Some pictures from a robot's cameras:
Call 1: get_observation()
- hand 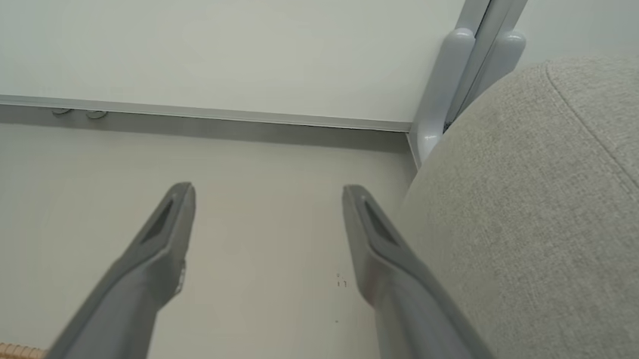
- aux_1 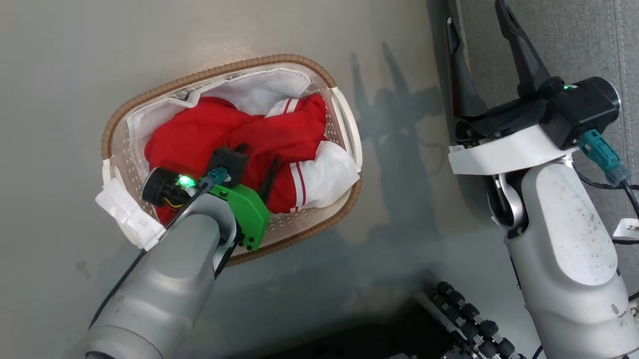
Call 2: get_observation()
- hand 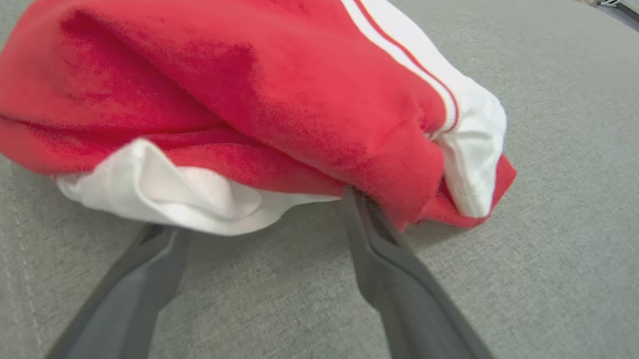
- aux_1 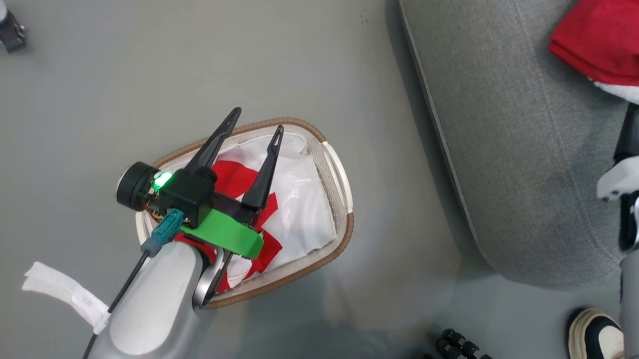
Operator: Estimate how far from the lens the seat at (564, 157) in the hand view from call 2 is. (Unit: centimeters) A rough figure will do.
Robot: 26 centimeters
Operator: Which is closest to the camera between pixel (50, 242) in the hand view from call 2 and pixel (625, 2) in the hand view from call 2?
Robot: Pixel (50, 242) in the hand view from call 2
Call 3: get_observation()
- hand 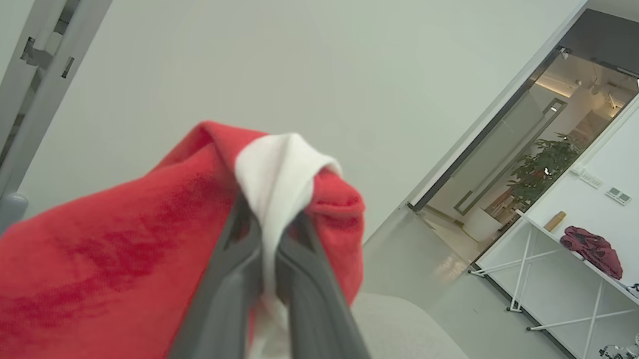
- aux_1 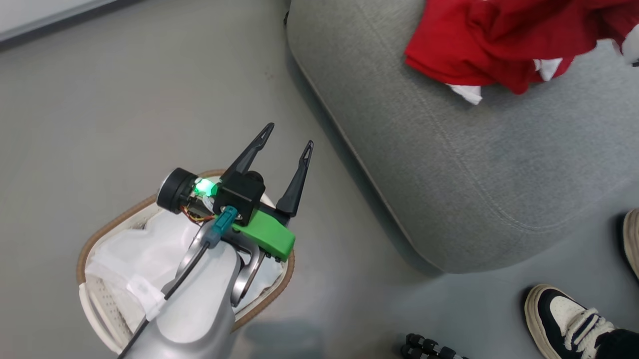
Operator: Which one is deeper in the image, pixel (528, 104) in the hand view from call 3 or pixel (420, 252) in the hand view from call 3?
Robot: Pixel (528, 104) in the hand view from call 3
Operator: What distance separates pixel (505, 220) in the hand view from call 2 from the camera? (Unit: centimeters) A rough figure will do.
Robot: 20 centimeters
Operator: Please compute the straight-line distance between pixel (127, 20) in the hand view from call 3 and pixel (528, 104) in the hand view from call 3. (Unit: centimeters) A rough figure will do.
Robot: 450 centimeters
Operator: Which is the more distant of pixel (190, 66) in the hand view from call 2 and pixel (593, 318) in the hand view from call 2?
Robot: Pixel (593, 318) in the hand view from call 2
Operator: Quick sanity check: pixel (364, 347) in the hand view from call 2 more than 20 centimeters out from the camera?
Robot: No
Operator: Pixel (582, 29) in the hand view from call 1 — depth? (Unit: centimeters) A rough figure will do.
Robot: 54 centimeters
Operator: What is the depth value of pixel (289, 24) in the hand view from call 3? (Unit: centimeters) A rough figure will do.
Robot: 64 centimeters
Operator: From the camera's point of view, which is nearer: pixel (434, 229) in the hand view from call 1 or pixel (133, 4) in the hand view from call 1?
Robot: Pixel (434, 229) in the hand view from call 1
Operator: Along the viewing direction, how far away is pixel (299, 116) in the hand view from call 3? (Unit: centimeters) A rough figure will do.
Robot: 76 centimeters
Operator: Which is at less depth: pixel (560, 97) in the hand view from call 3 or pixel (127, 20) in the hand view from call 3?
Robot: Pixel (127, 20) in the hand view from call 3
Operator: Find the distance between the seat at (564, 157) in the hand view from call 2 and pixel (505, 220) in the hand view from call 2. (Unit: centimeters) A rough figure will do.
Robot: 9 centimeters
